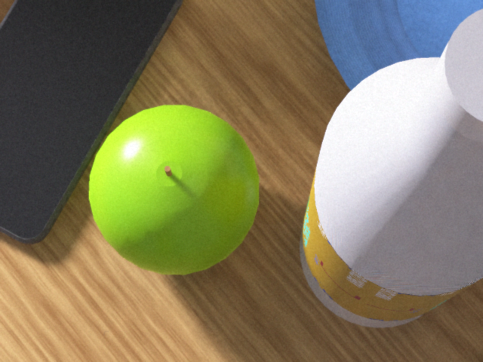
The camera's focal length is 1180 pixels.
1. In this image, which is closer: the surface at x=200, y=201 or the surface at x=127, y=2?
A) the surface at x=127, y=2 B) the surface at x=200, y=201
B) the surface at x=200, y=201
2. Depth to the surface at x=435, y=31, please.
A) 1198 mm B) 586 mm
B) 586 mm
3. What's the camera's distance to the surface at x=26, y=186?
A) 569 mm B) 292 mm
A) 569 mm
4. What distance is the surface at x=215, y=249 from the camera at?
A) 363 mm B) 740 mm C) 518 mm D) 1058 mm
C) 518 mm
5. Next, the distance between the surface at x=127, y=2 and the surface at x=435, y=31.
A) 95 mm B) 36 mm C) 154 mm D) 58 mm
C) 154 mm
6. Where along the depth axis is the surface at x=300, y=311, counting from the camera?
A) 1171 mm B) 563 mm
B) 563 mm
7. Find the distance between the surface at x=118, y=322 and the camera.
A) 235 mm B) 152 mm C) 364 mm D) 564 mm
D) 564 mm
